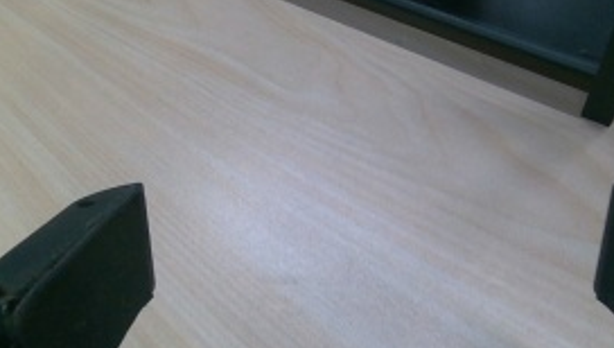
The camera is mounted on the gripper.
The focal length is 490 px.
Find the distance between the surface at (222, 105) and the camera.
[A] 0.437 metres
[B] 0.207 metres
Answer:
[B] 0.207 metres
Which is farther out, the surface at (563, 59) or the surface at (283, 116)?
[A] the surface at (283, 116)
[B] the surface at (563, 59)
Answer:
[A] the surface at (283, 116)
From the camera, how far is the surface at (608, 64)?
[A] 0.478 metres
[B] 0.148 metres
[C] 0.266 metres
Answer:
[B] 0.148 metres
